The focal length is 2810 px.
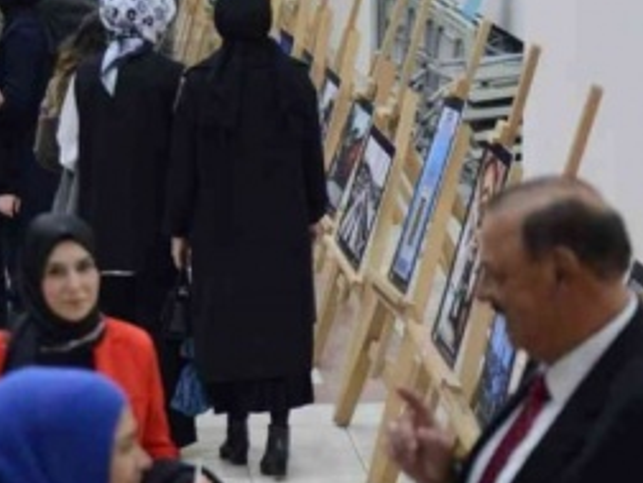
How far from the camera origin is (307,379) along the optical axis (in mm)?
10207

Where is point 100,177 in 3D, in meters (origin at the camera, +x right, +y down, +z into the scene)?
(-0.79, -0.23, 10.12)

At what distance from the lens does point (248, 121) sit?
9723 mm

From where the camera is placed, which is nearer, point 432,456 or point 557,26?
point 432,456

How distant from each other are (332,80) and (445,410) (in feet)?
13.7

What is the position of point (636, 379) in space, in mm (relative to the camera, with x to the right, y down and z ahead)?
(476, 209, 4302)

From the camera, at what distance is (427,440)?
15.1 ft

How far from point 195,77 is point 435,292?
3610 millimetres

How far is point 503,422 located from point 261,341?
5.44 m

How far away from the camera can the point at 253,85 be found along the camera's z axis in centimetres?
970

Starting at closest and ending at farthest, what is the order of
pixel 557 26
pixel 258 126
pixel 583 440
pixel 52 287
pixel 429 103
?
1. pixel 583 440
2. pixel 52 287
3. pixel 258 126
4. pixel 557 26
5. pixel 429 103

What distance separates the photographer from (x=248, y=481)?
1035 cm

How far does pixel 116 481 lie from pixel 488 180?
5.21 m

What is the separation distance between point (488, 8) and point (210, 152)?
8715 millimetres

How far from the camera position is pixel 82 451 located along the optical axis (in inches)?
164

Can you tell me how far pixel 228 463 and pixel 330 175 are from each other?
2062 mm

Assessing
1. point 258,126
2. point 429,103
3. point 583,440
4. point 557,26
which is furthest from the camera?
point 429,103

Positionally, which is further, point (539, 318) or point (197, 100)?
point (197, 100)

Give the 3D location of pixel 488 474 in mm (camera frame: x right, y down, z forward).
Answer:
(264, 367, 4473)

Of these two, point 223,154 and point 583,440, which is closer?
point 583,440

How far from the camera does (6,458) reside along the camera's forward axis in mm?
4173

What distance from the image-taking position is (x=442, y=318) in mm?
9546

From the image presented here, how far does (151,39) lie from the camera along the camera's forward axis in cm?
1007
